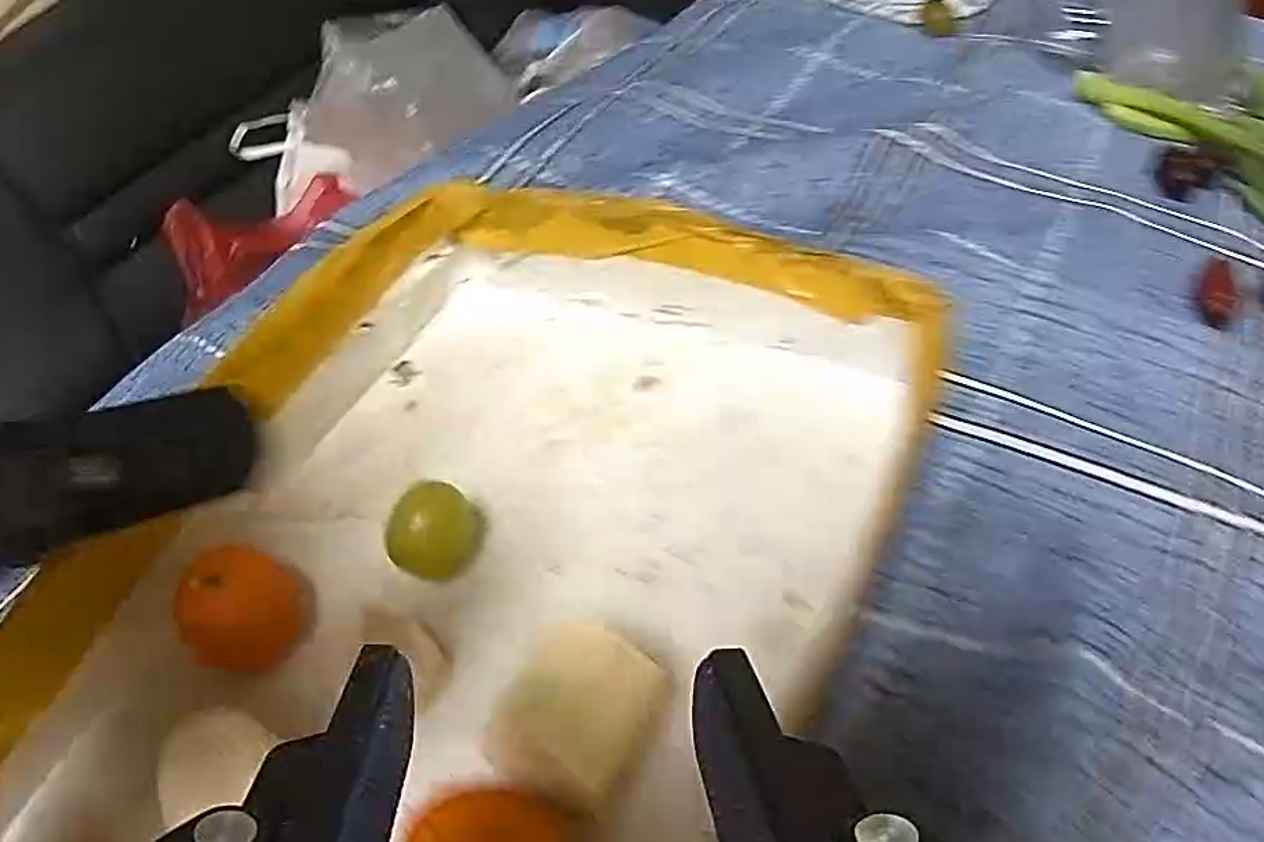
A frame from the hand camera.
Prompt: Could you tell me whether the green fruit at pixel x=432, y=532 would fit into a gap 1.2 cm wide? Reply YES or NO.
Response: NO.

